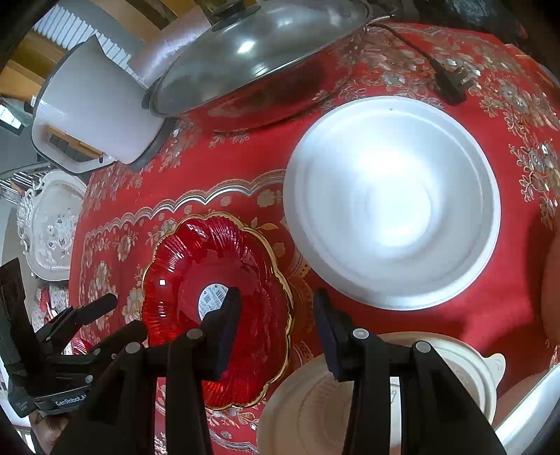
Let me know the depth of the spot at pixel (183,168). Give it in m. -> 0.243 metres
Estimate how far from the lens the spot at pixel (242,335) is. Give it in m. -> 0.159 metres
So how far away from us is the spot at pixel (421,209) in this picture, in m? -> 0.124 metres
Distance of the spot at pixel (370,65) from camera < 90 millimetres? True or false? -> false
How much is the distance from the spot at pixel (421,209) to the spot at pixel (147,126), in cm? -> 36.1 centimetres
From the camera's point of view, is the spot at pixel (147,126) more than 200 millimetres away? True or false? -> true
